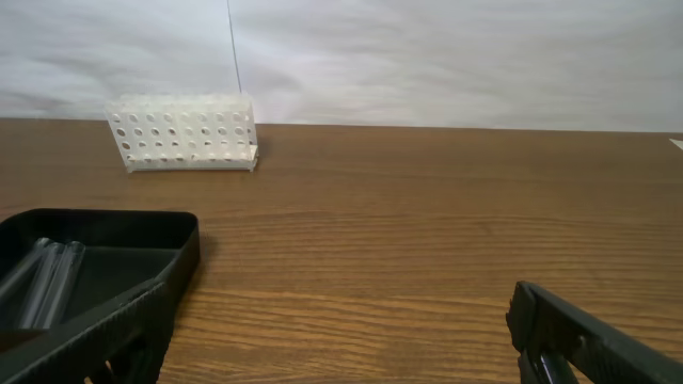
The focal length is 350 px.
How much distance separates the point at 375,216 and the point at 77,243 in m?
0.318

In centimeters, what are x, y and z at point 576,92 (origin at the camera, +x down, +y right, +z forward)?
(-17.3, 39.8, 58.1)

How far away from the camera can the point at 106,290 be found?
0.317 meters

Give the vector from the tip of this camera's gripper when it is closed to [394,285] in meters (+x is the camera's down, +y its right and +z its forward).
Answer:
(0.053, 0.051, 0.226)

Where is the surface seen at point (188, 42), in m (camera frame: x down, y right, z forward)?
(-0.249, -0.245, 0.563)

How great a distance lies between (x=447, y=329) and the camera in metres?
0.287

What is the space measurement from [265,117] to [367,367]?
0.484 m

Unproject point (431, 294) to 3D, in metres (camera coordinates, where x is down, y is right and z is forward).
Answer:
(0.090, 0.083, 0.316)

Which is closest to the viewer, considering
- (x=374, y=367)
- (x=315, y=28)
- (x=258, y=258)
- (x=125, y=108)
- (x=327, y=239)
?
(x=374, y=367)

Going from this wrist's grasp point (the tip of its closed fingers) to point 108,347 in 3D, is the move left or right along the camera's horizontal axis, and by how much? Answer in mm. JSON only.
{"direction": "left", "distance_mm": 49}

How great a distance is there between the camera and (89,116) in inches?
25.49

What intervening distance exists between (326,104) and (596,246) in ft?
1.445

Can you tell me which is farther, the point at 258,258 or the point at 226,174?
the point at 226,174

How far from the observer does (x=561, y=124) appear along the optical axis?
0.614 meters

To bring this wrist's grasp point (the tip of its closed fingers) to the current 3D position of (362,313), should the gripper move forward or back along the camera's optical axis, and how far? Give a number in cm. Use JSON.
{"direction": "forward", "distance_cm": 20.1}

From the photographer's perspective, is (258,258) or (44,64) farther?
(44,64)

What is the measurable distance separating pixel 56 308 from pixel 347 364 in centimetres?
25.1

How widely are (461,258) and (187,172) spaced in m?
0.379

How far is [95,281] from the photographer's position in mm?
326

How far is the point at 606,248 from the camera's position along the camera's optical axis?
0.367m

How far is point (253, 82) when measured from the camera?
597mm

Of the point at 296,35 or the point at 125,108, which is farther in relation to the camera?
the point at 296,35

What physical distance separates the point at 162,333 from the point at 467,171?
1.547ft

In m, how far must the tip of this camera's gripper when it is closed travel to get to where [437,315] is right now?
0.228

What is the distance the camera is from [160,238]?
1.162 feet

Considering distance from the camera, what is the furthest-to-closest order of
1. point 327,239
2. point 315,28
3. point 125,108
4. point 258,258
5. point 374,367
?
1. point 315,28
2. point 125,108
3. point 327,239
4. point 258,258
5. point 374,367

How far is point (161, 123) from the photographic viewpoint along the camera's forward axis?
449mm
